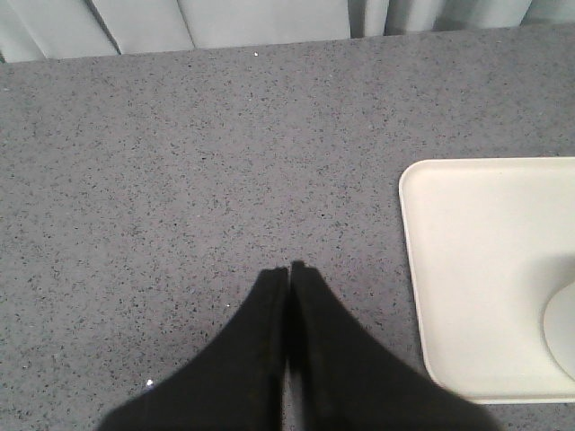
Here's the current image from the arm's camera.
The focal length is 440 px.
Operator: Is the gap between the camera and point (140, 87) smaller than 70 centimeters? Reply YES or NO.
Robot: YES
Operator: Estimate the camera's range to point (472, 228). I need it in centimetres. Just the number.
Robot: 41.8
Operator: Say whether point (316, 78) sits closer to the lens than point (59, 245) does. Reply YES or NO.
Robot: NO
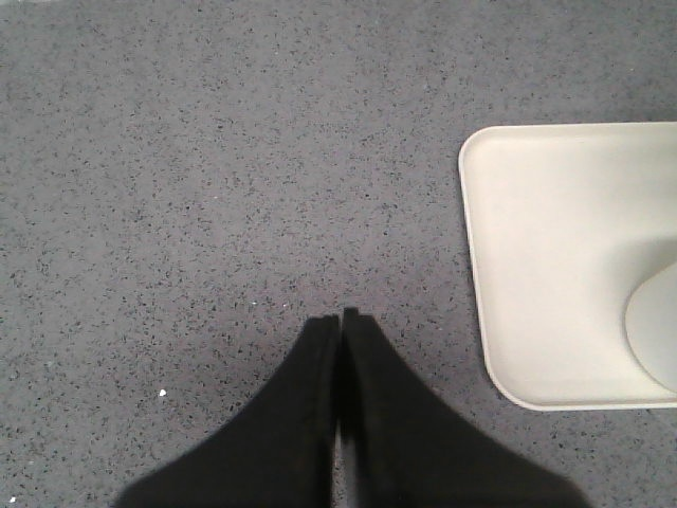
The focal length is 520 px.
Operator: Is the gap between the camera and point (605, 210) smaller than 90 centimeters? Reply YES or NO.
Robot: YES
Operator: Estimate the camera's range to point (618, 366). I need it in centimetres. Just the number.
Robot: 36.3
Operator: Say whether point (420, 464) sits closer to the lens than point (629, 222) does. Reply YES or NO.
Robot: YES
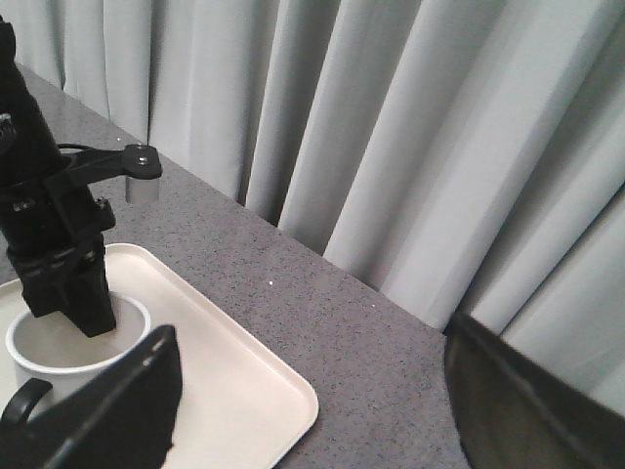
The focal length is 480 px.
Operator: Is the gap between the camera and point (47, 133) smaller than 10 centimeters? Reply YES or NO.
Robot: NO
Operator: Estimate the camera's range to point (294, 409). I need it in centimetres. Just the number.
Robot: 44.7
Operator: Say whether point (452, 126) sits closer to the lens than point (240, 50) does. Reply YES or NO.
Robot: YES
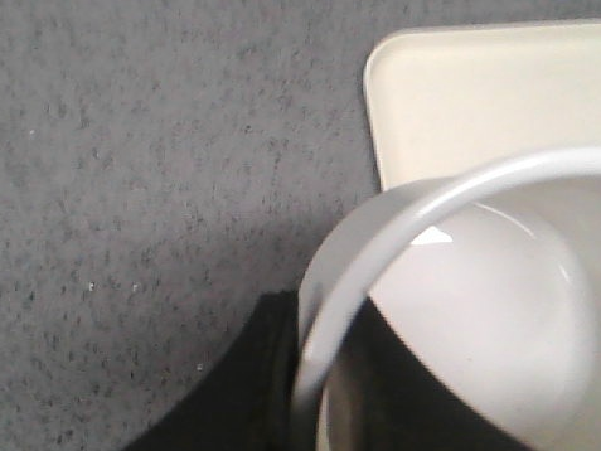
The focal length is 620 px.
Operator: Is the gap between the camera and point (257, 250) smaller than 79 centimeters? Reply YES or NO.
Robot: YES
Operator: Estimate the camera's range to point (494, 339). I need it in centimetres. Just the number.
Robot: 17.4
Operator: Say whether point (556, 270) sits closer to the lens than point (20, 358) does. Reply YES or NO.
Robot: YES
